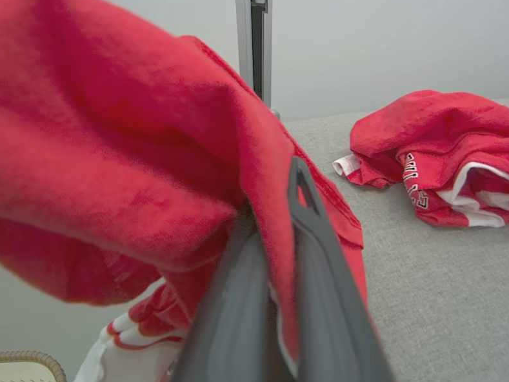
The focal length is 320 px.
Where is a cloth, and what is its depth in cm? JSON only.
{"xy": [449, 144], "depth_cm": 27.4}
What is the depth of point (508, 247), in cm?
25.2
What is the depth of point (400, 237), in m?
0.269
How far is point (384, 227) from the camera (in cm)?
28.1
